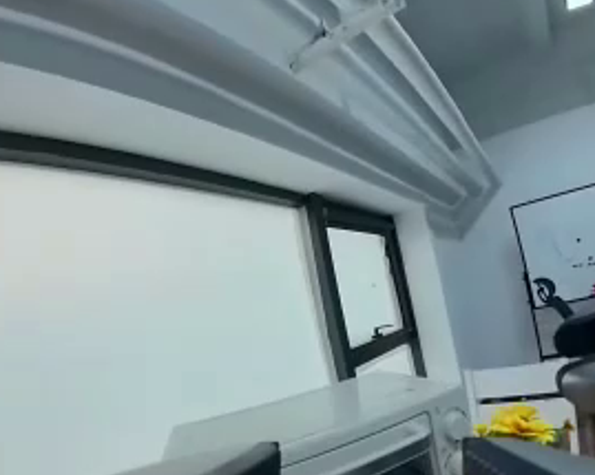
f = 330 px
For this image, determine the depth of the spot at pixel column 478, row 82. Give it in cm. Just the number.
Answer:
273.0
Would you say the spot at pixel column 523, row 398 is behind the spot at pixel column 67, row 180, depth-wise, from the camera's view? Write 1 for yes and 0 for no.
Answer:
0
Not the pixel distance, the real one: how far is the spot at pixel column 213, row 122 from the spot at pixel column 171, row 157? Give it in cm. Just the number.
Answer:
27.3
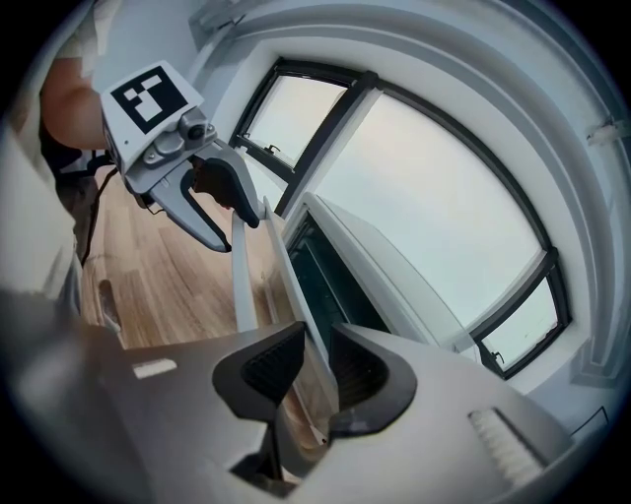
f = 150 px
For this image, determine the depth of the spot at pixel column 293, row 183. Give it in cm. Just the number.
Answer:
96.2
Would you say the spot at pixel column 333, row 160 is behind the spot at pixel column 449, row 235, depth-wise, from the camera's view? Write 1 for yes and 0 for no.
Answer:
1
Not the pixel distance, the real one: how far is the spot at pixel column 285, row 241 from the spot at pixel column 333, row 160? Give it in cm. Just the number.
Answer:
85.9
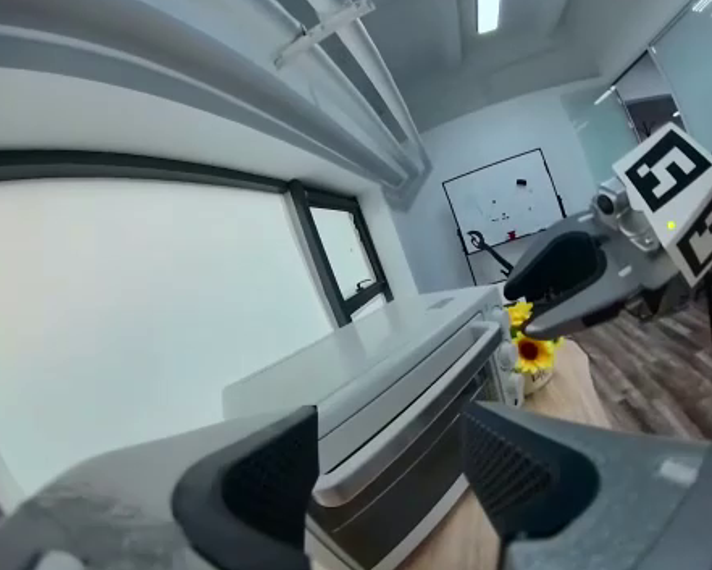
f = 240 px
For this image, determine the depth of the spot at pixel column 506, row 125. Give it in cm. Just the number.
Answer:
211.3
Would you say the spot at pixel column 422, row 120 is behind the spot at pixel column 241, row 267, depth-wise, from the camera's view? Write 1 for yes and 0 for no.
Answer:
1
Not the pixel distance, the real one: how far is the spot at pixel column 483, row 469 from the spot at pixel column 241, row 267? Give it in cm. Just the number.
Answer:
121.7
